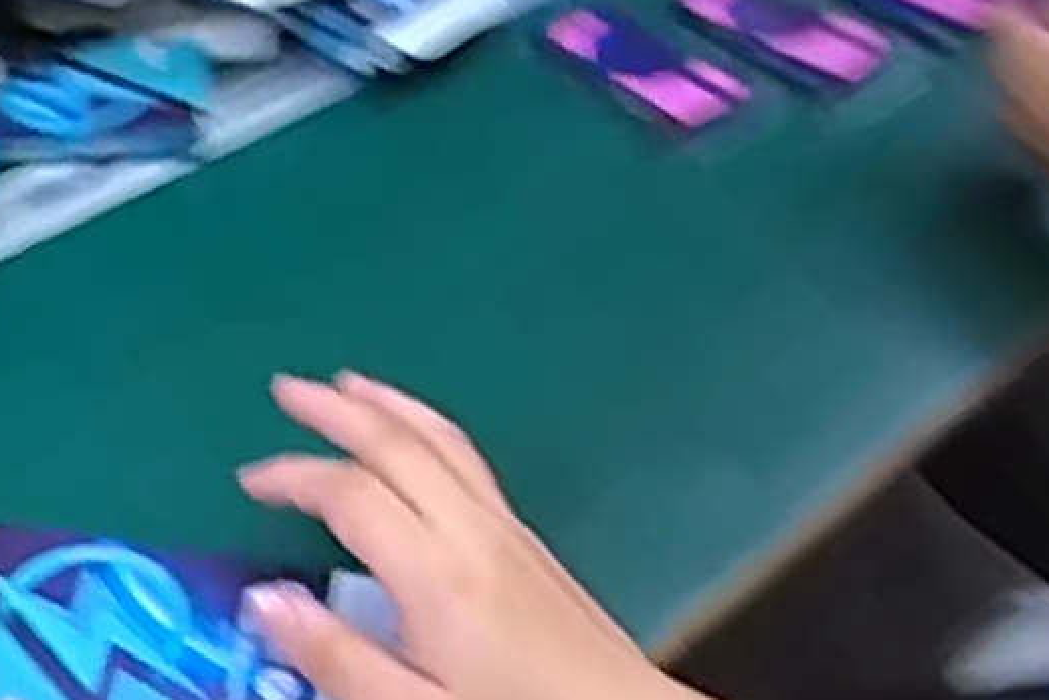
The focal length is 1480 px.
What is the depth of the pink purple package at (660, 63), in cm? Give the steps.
Edge pixels: (550, 21), (732, 115)
Physical size ~ 9.5 cm
Apparent size = sqrt((732 - 550)**2 + (115 - 21)**2) = 205 px
Distance = focal length * physical size / apparent size = 1480 * 9.5 / 205 = 68.6 cm
